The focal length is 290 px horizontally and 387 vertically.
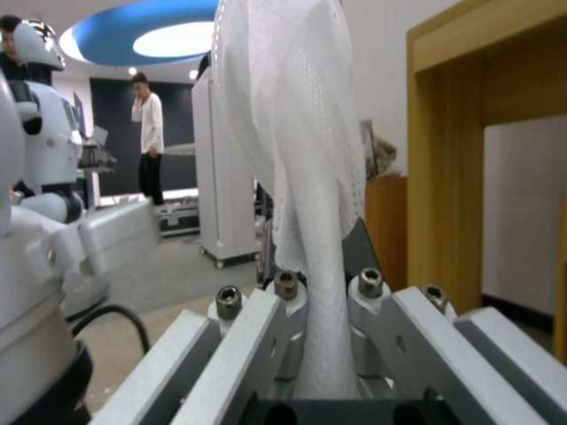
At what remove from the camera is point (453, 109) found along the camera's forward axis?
3.162ft

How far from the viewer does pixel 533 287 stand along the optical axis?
3.347 feet

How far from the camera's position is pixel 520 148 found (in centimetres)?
103.7

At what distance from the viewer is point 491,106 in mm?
1004

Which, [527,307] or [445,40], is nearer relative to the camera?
[445,40]

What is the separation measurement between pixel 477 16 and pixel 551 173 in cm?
56.2

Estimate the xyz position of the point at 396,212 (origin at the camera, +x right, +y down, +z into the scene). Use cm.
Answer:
(42.3, -0.2, 108.9)

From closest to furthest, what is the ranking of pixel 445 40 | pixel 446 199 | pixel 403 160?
pixel 445 40
pixel 446 199
pixel 403 160

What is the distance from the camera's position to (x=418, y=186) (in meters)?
0.920

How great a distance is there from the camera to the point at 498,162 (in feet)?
3.612

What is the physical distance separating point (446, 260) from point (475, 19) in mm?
560

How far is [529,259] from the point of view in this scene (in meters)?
1.026

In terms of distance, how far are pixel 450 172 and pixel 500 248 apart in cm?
36.3

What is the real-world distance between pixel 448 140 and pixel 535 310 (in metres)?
0.560

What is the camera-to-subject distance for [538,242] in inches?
39.46

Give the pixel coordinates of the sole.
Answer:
[295, 146]

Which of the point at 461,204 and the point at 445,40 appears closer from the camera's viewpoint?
the point at 445,40

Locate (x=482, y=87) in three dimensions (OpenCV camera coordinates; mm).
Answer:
(705, -336, 1015)
